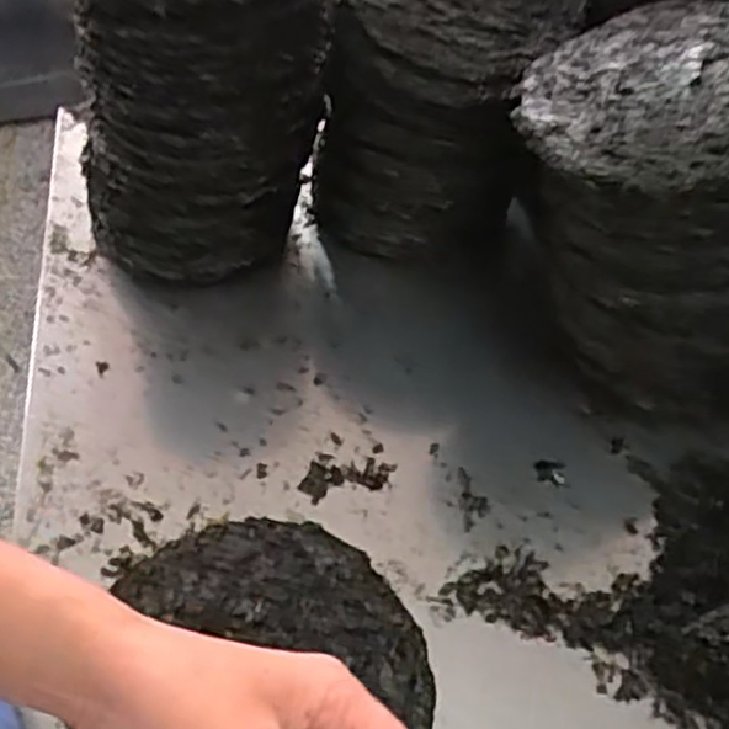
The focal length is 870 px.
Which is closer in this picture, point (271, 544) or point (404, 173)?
point (271, 544)

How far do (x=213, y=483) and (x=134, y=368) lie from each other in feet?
0.47

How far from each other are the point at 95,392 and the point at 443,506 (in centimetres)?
31.9

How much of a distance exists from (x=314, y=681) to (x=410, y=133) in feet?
1.72

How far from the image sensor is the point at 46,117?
2367mm

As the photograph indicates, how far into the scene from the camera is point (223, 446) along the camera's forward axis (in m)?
0.74

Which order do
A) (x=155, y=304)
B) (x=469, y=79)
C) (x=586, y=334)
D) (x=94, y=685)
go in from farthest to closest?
(x=155, y=304) → (x=586, y=334) → (x=469, y=79) → (x=94, y=685)

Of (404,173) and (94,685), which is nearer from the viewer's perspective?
(94,685)

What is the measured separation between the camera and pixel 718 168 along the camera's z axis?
53.8 centimetres

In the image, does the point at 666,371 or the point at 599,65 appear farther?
the point at 666,371

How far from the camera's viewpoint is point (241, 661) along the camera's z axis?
31.0cm

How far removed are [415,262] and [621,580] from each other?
372 millimetres

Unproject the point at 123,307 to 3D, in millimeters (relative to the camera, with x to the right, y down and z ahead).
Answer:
(-233, -56, 840)

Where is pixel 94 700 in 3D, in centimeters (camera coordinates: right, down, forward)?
(-9.4, 11.6, 30.5)

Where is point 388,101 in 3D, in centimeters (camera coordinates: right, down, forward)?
(1.9, -21.4, 70.4)

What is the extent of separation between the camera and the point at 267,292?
85.9 cm

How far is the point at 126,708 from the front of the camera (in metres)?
0.30

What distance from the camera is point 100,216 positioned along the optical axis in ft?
2.74

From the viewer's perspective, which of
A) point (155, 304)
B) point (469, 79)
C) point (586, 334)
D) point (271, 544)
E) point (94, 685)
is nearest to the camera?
point (94, 685)

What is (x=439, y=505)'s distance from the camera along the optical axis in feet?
2.33

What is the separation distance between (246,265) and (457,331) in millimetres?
216

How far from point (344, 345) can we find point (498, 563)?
27.3 centimetres

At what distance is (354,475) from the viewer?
727mm
